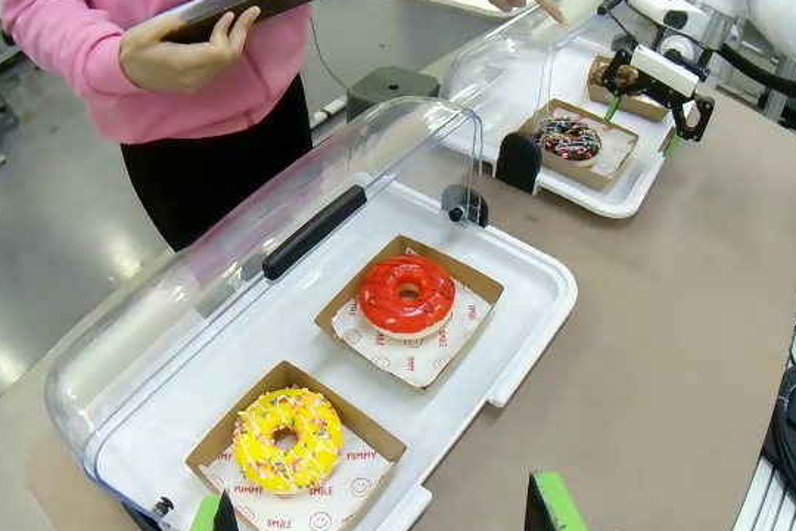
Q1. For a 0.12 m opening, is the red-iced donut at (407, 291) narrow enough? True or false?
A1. true

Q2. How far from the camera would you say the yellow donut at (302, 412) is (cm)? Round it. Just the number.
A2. 44

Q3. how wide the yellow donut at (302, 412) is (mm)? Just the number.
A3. 90

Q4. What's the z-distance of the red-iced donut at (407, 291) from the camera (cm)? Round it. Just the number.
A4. 52

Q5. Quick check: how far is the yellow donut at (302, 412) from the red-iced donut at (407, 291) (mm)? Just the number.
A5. 161

